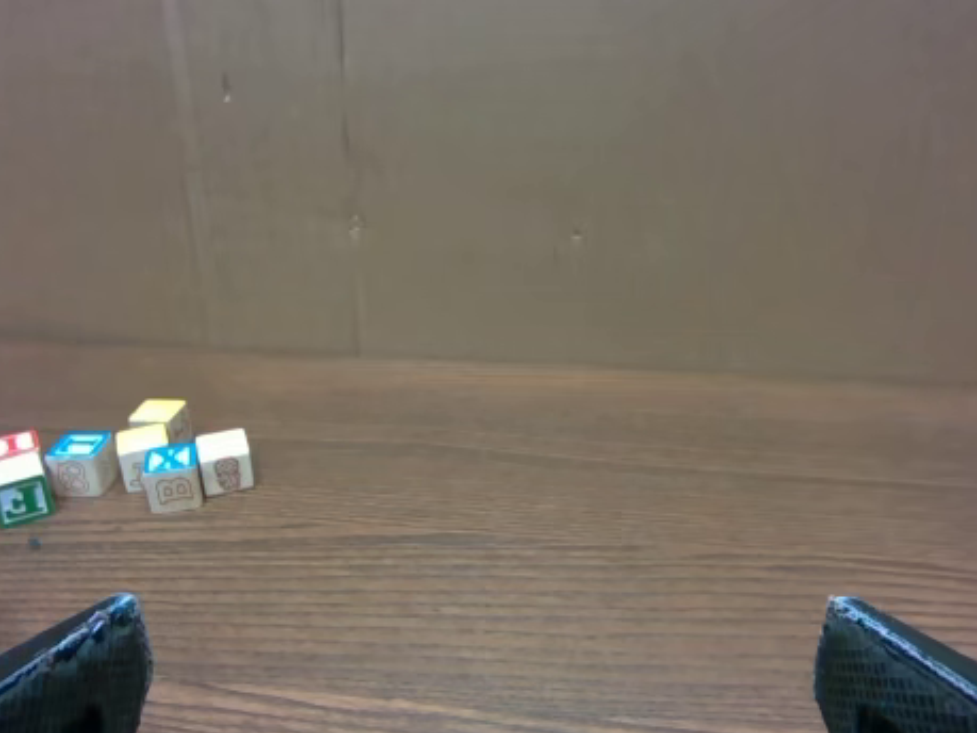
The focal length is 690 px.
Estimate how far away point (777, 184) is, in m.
0.540
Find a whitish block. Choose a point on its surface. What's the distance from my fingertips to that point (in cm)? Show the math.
Where the fingertips would meet: pixel (477, 634), depth ~ 9.5 cm
Whitish block: pixel (222, 448), depth ~ 43.7 cm
Ahead = object depth - fingertip depth = 43.7 - 9.5 = 34.2 cm
Right of the fingertips ~ -16.3 cm
Down from the fingertips ~ 0.8 cm
Total distance = sqrt(ahead**2 + right**2 + down**2) = sqrt(34.2**2 + (-16.3)**2 + 0.8**2) = 37.9 cm
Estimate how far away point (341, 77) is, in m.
0.548
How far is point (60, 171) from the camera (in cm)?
60.8
